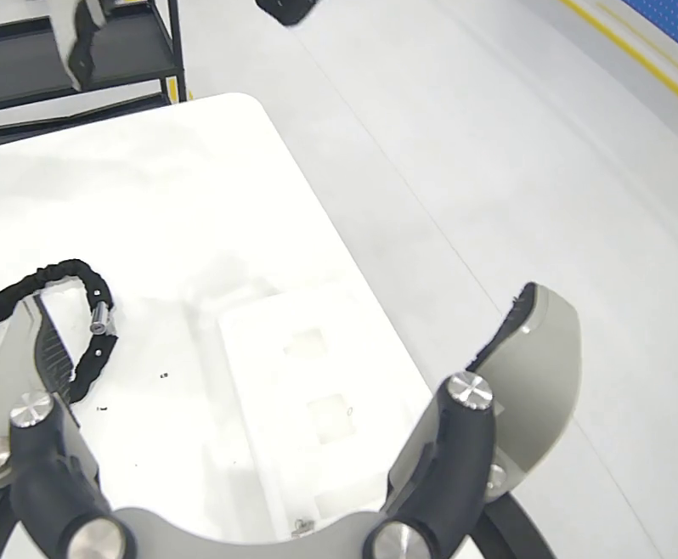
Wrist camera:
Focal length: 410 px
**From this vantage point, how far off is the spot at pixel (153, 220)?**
571 millimeters

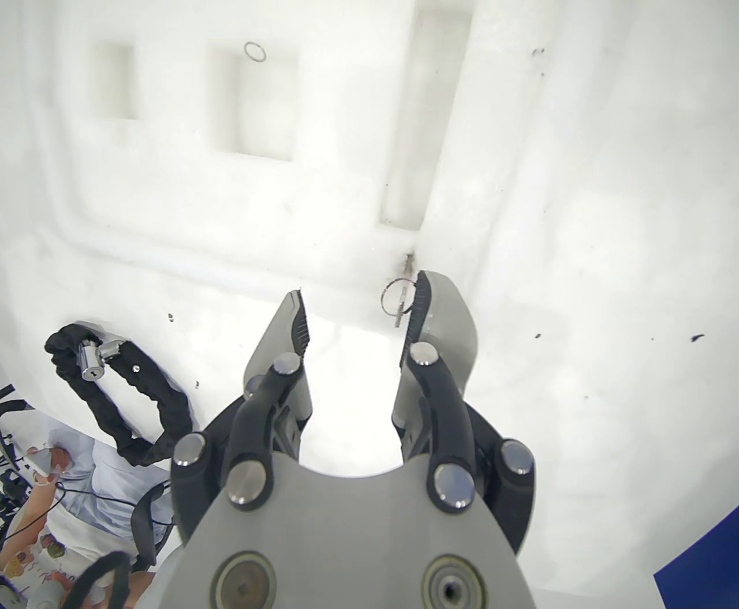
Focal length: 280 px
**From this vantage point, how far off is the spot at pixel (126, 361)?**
278 millimeters

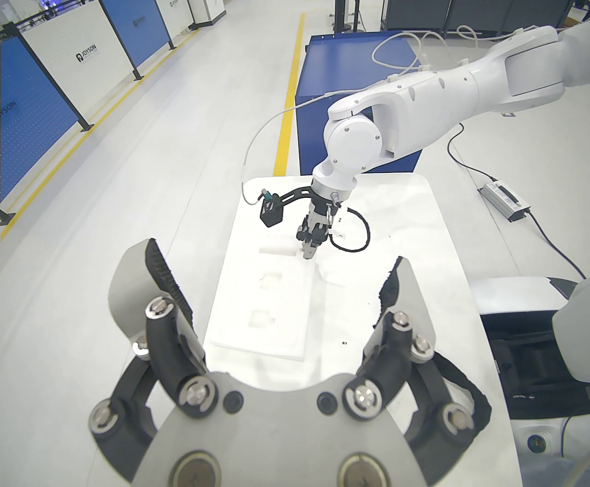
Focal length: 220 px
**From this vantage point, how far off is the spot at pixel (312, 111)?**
655 millimeters

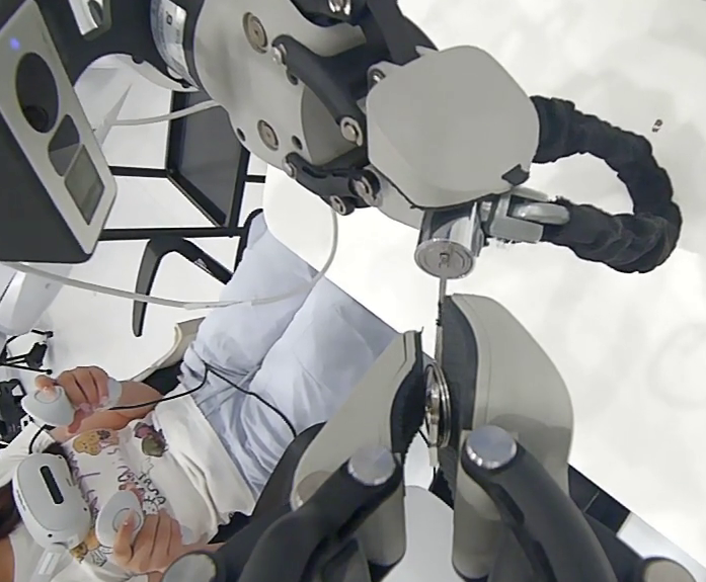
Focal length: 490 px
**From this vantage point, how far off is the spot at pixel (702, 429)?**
329 millimeters

